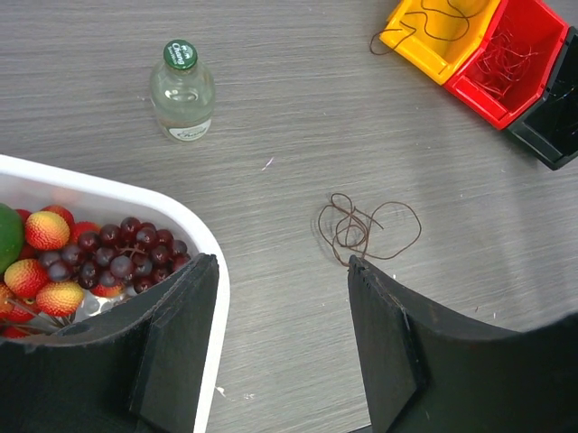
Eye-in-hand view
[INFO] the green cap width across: 3 cm
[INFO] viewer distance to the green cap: 29 cm
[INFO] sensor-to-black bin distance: 56 cm
